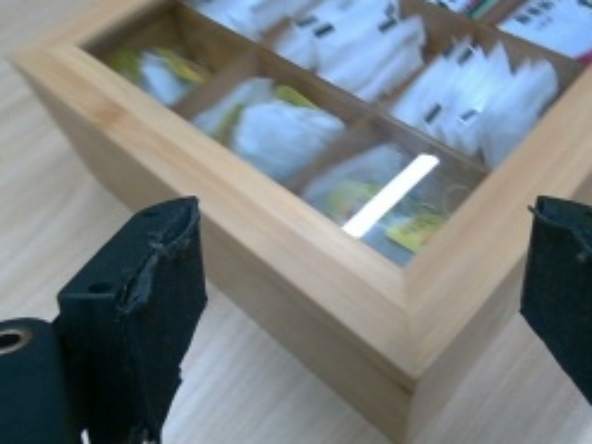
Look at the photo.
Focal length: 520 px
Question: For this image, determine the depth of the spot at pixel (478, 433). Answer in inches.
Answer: approximately 7.8 inches

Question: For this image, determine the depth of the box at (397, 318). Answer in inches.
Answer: approximately 5.6 inches

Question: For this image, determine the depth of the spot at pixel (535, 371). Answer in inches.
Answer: approximately 8.2 inches

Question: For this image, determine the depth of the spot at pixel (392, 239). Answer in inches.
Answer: approximately 7.3 inches

